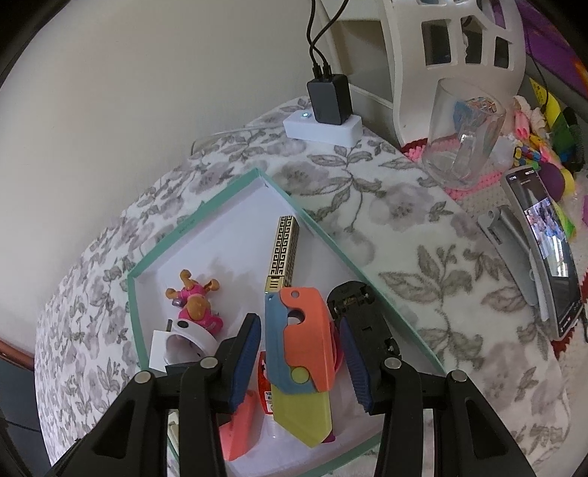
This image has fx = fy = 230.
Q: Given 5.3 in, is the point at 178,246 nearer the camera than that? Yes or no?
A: no
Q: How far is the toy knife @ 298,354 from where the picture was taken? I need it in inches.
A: roughly 4.8 in
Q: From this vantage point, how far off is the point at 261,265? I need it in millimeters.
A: roughly 227 mm
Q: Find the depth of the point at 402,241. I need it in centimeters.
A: roughly 19.7 cm
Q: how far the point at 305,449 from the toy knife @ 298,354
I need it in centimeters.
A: roughly 9.5 cm
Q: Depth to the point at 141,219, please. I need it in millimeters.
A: roughly 369 mm
